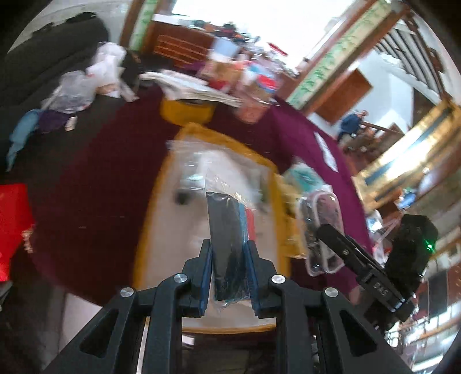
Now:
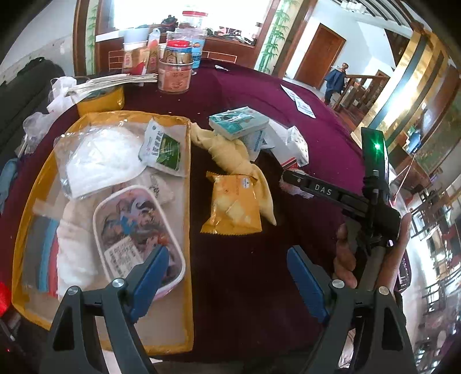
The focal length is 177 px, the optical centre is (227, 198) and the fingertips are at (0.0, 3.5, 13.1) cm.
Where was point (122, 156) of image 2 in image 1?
[240, 188]
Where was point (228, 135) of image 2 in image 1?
[303, 192]
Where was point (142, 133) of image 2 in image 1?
[243, 165]
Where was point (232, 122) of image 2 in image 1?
[306, 182]
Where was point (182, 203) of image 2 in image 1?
[272, 235]
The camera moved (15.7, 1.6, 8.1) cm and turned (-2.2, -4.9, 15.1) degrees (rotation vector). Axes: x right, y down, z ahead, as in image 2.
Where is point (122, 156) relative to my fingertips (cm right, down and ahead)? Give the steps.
Match in image 1: (240, 188)
Lens distortion: too large to triangulate
Depth ≈ 17.4 cm
Right of the camera ≈ -12.1 cm
Down from the camera ≈ -4.8 cm
From the fingertips = (right, down, depth) - fingertips = (-12.1, -4.8, 17.4) - (0.0, 3.5, 13.1) = (-12.1, -8.3, 4.3) cm
Is that point where the fingertips would close? no
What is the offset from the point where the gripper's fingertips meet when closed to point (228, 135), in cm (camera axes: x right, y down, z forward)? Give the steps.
Match in image 1: (303, 192)
Lens distortion: too large to triangulate
Depth ≈ 21.4 cm
Right of the camera ≈ 0.1 cm
Down from the camera ≈ -7.9 cm
From the fingertips = (right, down, depth) - fingertips = (0.1, -7.9, 21.4) - (0.0, 3.5, 13.1) = (0.1, -11.4, 8.3) cm
Is that point where the fingertips would close? no
